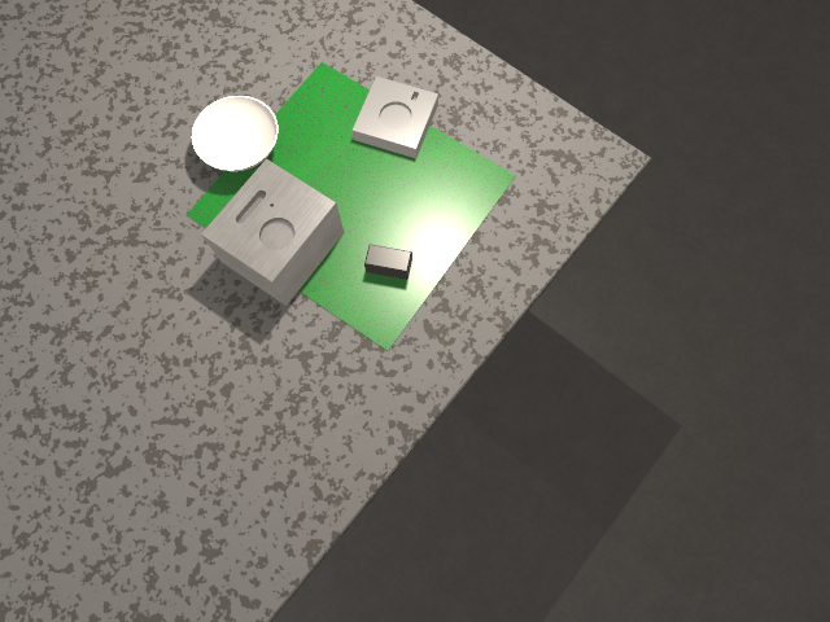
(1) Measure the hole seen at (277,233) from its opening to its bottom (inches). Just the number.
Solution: 0.3
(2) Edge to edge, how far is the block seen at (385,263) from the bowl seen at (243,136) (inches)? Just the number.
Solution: 6.4
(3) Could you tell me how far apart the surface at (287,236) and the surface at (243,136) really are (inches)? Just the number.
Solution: 7.6
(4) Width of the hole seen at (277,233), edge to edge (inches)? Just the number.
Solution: 1.5
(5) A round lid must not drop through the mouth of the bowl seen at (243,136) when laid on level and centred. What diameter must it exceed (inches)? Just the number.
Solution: 3.9
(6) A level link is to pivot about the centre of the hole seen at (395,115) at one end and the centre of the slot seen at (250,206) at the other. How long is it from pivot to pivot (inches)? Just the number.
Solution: 8.4
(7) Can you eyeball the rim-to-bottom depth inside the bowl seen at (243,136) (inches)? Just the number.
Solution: 1.3
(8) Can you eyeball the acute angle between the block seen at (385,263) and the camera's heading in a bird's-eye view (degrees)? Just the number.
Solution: 77
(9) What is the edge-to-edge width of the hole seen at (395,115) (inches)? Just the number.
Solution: 1.6
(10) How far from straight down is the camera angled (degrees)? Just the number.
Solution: 19
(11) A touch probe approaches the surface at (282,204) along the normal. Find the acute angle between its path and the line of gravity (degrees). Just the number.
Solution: 0
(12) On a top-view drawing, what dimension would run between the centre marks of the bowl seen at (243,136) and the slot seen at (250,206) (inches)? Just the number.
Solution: 4.9
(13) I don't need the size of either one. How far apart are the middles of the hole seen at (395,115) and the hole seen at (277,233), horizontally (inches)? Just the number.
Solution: 8.7
